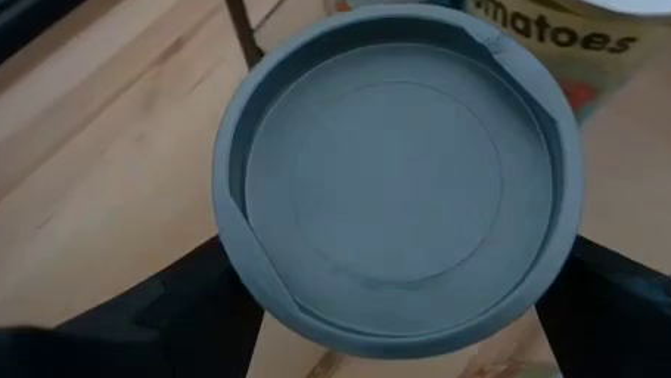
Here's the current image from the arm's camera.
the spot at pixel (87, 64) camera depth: 27.6 centimetres.
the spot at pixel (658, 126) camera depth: 20.8 centimetres.
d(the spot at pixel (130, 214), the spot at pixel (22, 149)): 7.2 centimetres.
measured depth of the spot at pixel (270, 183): 9.2 centimetres.
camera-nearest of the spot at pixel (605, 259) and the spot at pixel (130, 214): The spot at pixel (605, 259).
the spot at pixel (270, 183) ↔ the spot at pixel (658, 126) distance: 20.0 centimetres.
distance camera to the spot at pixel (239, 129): 9.1 centimetres.
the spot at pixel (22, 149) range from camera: 26.1 centimetres.
